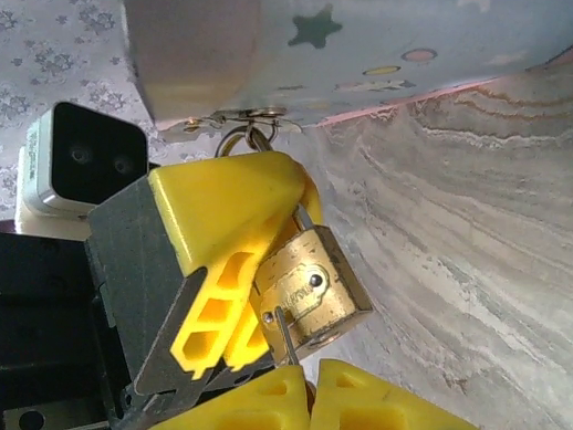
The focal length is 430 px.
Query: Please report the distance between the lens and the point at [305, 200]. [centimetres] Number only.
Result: 12.0
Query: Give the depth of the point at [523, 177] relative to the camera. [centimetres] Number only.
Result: 8.9
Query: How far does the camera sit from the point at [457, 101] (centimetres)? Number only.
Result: 10.8
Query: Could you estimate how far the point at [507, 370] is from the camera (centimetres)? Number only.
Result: 10.0
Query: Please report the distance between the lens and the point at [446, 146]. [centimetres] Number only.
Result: 11.5
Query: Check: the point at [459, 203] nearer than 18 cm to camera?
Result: Yes.
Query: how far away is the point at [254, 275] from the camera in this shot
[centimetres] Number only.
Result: 12.0
